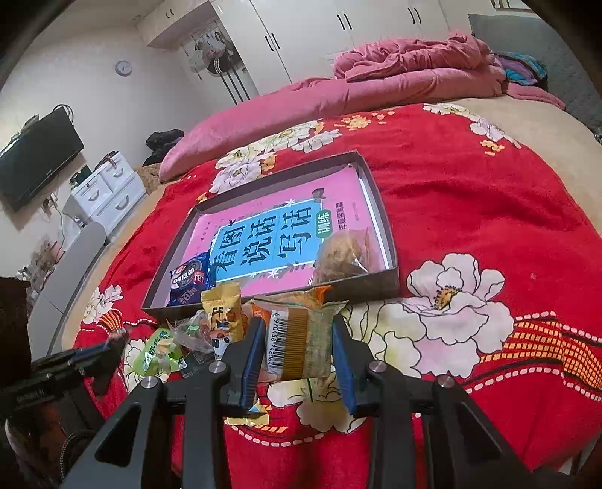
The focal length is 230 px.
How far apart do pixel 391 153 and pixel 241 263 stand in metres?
0.269

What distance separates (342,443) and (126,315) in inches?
13.94

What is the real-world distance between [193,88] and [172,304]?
3.503m

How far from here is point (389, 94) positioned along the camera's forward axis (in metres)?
0.509

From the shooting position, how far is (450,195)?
0.215 metres

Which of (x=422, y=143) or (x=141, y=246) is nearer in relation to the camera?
(x=422, y=143)

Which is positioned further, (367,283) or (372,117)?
(372,117)

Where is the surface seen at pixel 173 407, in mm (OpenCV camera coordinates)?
(-46, 53, 64)

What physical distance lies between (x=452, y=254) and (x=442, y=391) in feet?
0.471

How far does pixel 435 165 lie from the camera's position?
0.817ft

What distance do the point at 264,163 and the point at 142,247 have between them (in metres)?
0.327

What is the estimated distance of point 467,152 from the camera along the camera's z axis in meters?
0.243

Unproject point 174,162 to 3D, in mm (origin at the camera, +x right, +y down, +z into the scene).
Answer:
(-492, -399, 758)

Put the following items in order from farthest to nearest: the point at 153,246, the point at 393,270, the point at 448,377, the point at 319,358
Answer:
the point at 153,246 → the point at 393,270 → the point at 319,358 → the point at 448,377

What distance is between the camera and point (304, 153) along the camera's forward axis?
0.400 meters

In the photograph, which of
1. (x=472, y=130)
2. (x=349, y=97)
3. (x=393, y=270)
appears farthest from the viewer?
(x=349, y=97)

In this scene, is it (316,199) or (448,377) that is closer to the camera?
(448,377)

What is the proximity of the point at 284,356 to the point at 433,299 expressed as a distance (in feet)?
0.411

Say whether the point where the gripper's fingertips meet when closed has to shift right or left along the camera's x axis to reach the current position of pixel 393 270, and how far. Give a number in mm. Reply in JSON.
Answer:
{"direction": "right", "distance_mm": 69}

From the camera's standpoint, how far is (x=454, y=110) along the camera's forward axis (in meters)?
0.336

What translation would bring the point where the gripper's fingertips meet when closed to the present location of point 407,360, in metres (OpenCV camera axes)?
(0.074, 0.031, 0.007)

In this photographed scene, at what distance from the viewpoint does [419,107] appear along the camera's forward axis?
39.3cm

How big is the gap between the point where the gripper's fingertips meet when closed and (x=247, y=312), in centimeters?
6.9

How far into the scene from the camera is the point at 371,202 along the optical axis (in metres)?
0.252

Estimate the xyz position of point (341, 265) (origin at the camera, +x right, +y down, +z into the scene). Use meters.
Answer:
(0.034, 0.001, 0.179)

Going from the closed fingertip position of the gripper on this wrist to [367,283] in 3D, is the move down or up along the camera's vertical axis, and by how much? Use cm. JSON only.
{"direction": "up", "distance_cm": 2.1}

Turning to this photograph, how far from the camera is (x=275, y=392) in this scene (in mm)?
161
